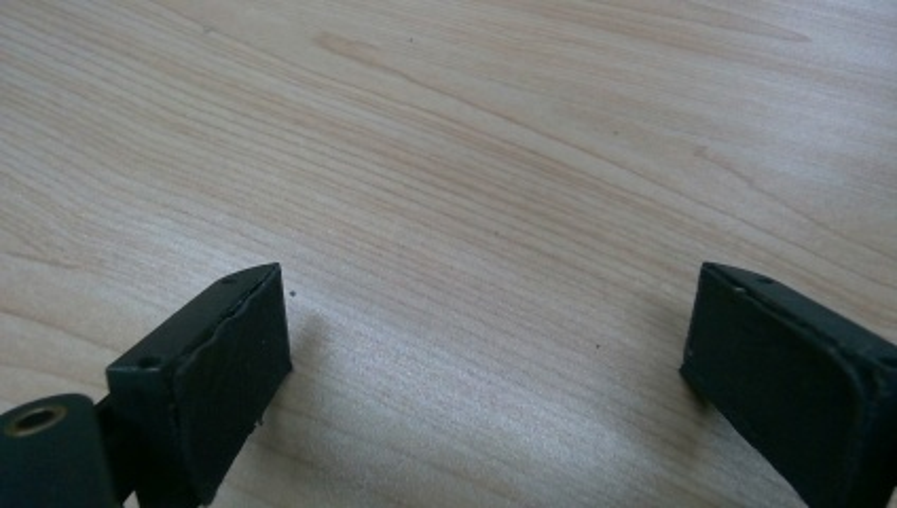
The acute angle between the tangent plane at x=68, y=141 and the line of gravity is 90 degrees.
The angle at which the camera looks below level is 64 degrees.
